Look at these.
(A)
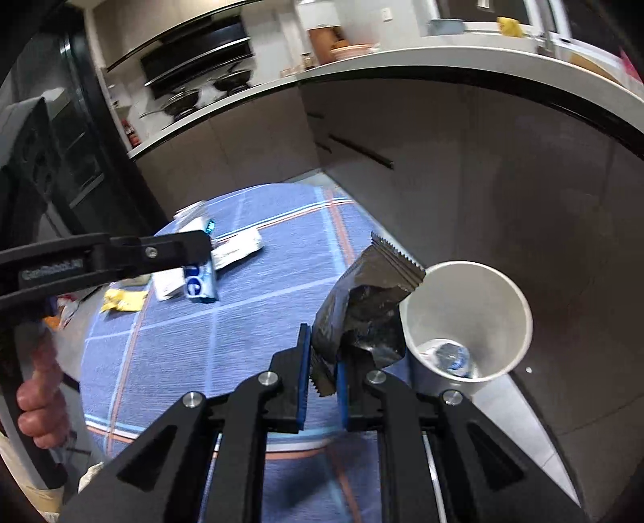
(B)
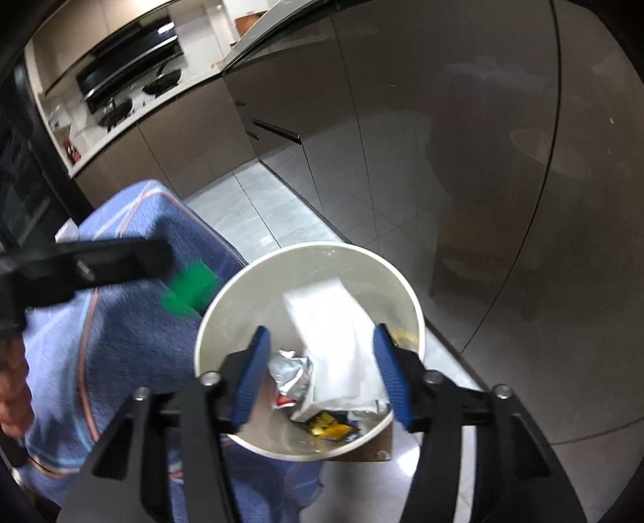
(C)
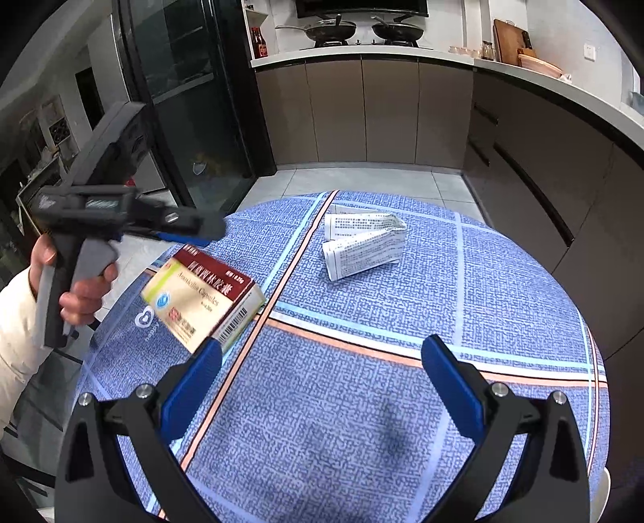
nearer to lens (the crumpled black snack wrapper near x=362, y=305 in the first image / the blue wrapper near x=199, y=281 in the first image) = the crumpled black snack wrapper
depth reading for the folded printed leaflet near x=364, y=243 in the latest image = 7.6in
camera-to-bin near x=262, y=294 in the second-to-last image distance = 10.8in
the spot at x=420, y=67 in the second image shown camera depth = 8.1in
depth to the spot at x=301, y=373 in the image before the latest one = 10.9in
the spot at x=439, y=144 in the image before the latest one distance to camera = 10.5in
